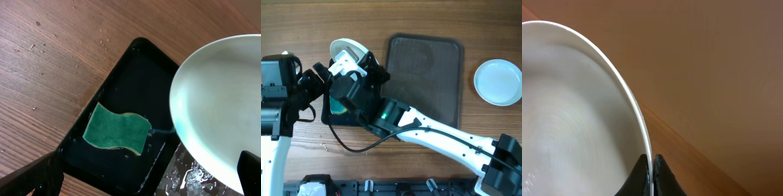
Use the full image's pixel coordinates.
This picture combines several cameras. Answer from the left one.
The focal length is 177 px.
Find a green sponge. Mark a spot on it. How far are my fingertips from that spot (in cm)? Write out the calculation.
Where the fingertips would meet: at (148, 160), depth ≈ 9.5 cm
Green sponge: at (116, 129), depth ≈ 32.5 cm
Ahead = object depth - fingertip depth = 32.5 - 9.5 = 23.0 cm
Right of the fingertips ≈ -6.2 cm
Down from the fingertips ≈ 2.4 cm
Total distance = sqrt(ahead^2 + right^2 + down^2) = sqrt(23.0^2 + (-6.2)^2 + 2.4^2) = 23.9 cm
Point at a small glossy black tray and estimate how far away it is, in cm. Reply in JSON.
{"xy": [123, 71], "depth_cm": 35.5}
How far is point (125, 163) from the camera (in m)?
0.342
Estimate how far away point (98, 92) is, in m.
0.333
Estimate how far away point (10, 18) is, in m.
0.287
